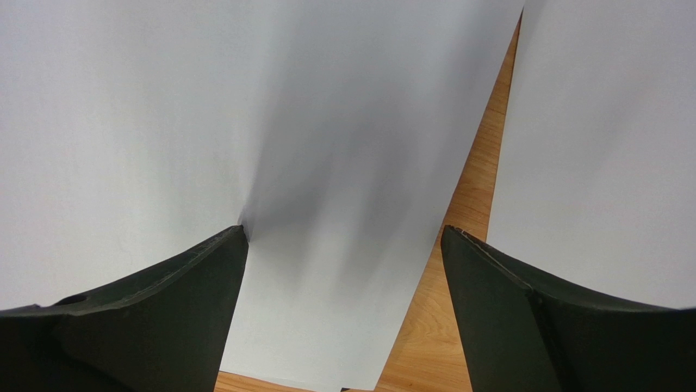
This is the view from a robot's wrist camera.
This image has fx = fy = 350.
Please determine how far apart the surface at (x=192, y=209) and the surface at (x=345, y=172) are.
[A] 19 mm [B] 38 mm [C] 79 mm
C
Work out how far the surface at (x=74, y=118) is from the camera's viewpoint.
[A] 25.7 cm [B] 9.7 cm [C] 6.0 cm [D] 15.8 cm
D
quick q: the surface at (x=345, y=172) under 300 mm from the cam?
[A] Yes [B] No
A
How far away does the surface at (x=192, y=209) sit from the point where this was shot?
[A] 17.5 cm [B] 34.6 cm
A
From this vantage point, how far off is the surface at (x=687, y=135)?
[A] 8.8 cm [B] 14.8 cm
B
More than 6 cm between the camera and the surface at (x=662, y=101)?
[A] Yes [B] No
A
